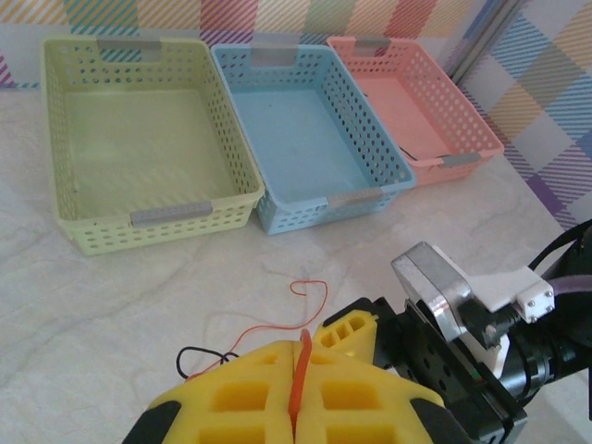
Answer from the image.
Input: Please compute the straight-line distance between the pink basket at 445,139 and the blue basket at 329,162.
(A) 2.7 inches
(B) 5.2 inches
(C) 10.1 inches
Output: C
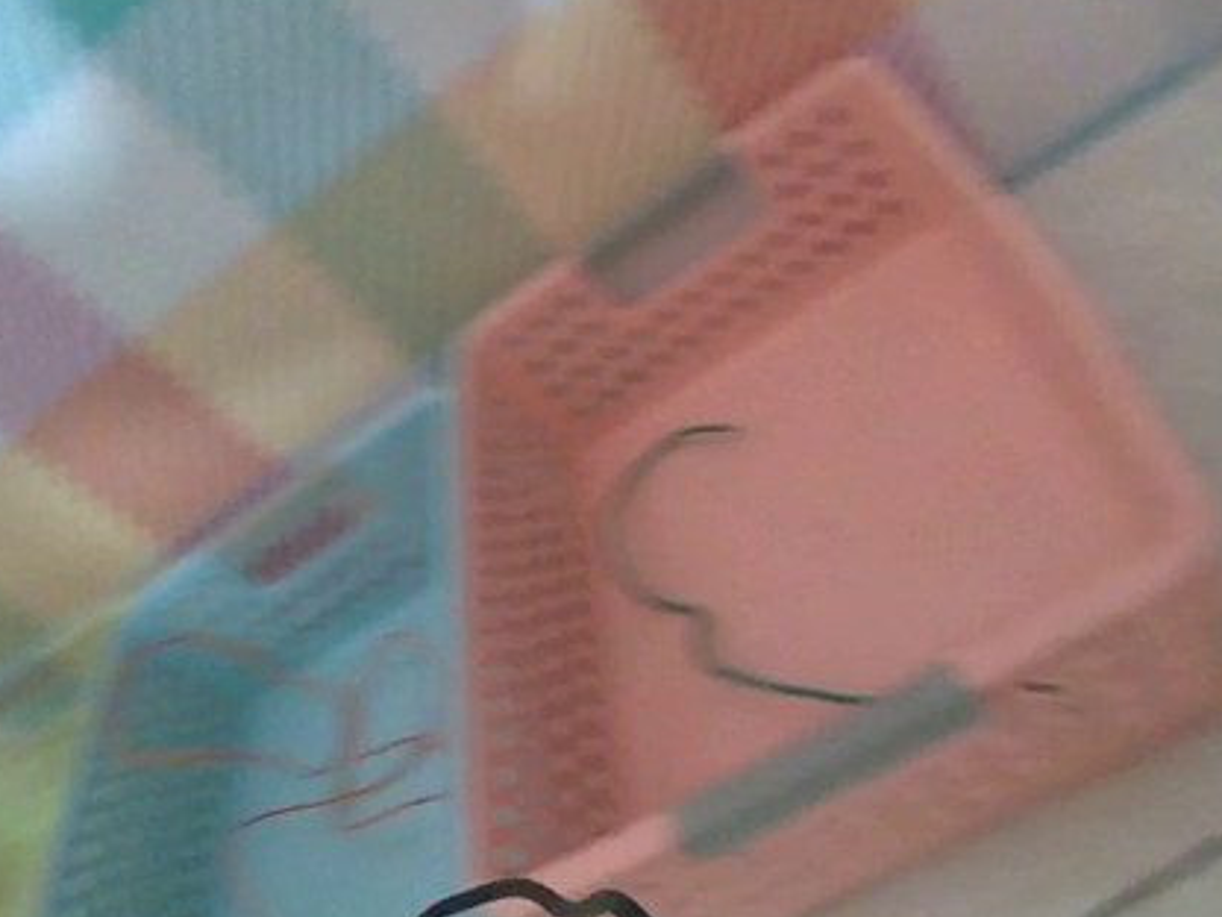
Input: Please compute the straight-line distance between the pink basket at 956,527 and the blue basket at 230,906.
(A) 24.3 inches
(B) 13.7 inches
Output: B
